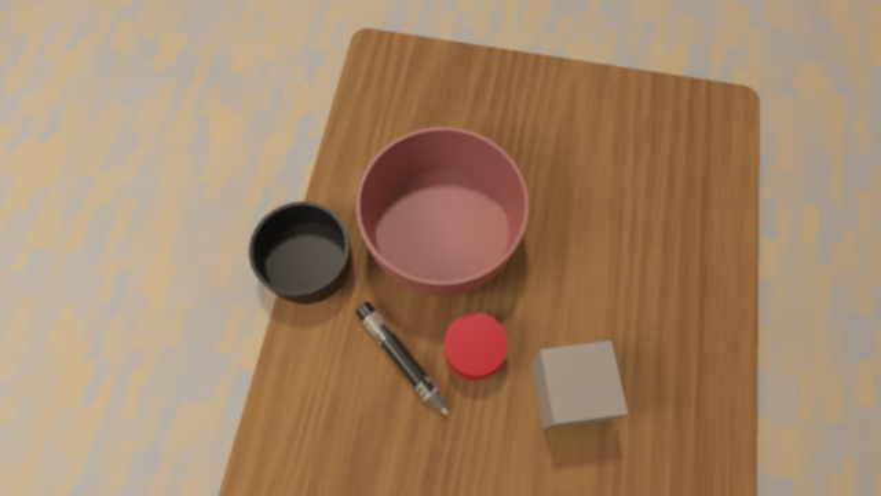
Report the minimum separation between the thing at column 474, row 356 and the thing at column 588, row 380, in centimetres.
1.8 centimeters.
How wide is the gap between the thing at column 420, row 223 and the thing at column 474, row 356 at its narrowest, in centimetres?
1.4 centimeters.
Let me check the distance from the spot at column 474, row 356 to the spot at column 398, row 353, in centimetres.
4.8 centimeters.
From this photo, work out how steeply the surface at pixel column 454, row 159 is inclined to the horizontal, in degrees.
80 deg.
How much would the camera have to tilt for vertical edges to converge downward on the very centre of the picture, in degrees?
20 deg.
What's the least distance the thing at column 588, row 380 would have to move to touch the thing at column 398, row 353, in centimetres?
5.7 centimeters.
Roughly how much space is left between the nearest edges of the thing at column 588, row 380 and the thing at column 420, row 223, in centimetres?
5.4 centimeters.
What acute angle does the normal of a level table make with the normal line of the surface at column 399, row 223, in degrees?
0 deg.
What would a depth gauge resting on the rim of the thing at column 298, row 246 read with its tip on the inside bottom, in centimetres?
2.6 centimeters.
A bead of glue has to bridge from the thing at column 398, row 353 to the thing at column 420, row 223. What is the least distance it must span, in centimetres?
2.2 centimeters.
